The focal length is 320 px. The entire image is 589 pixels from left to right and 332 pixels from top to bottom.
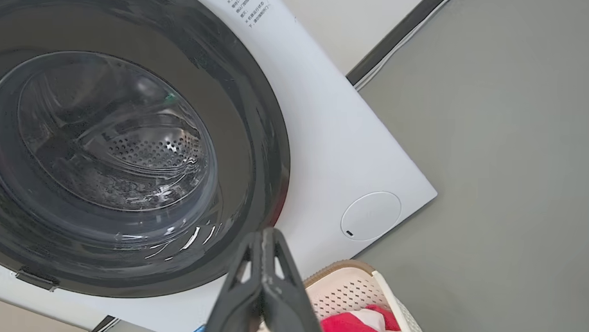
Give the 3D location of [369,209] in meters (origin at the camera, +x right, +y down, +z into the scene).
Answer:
(0.140, 0.082, 0.608)

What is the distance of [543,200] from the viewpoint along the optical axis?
48.0cm

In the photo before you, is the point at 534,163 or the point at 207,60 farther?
the point at 534,163

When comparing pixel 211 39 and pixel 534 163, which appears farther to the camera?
pixel 534 163

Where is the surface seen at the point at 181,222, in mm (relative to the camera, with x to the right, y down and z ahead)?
(-184, 90, 494)

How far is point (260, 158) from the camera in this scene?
454mm

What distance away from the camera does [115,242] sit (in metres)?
0.499

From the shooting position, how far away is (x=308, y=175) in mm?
536

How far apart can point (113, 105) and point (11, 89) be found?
118 mm

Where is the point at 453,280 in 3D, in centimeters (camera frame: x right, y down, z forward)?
(24.4, 17.7, 49.4)

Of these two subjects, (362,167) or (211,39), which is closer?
(211,39)

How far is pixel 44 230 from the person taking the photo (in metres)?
0.463

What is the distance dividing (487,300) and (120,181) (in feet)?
1.881

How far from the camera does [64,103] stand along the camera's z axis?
41.4cm

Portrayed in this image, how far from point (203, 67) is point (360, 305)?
433 millimetres

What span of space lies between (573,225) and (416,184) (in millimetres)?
233

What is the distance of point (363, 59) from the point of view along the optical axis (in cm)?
107.6

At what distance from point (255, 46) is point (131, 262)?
1.286 feet

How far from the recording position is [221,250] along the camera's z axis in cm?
49.6

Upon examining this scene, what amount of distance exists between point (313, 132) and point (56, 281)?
1.619ft

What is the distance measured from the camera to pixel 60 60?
37.6cm
